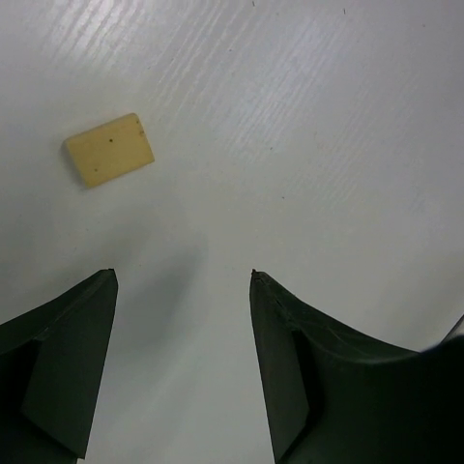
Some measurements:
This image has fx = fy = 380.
| the beige eraser near column 106, row 152 width, estimated | 0.9in. |
| length (the beige eraser near column 106, row 152) | 1.3in. |
